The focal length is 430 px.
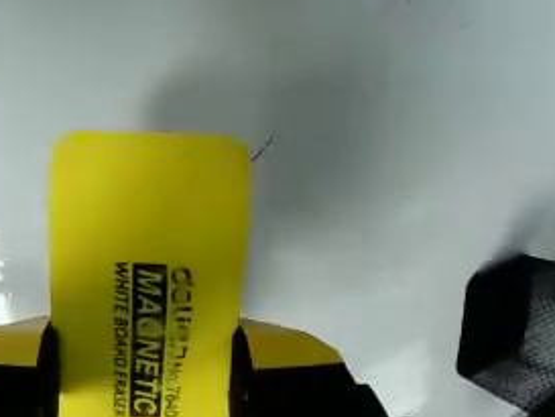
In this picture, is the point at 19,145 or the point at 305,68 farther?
the point at 305,68

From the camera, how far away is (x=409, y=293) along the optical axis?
238 mm

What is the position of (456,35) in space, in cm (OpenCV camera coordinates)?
(11.8, -9.8, 23.6)

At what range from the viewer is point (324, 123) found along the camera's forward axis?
20.6cm

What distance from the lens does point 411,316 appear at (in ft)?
0.790

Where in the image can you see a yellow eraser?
(151, 251)

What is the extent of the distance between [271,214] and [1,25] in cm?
15.2

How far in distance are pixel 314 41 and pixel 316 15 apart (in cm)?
1.4

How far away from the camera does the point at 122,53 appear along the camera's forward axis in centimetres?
16.8

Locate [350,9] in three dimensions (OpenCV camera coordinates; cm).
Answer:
(4.4, -10.0, 20.7)

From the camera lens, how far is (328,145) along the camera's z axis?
20.8cm

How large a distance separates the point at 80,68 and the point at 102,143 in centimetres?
9.8

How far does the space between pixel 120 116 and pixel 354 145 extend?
0.376 ft

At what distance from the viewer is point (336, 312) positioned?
0.220 metres

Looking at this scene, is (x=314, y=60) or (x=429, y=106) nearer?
(x=314, y=60)

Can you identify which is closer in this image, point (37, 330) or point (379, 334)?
point (37, 330)

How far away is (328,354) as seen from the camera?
0.095m

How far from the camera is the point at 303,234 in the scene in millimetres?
208
